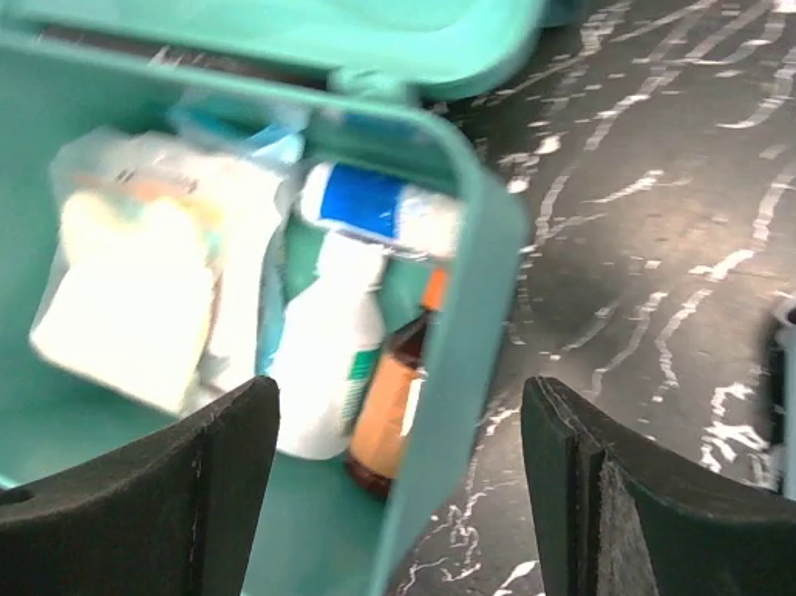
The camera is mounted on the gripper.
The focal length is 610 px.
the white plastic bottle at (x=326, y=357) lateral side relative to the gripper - left
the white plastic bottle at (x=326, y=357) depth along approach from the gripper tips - 7.5 centimeters
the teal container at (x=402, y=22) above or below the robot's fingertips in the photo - above
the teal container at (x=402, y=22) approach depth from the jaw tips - 10.8 centimeters
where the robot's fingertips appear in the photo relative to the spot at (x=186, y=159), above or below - below
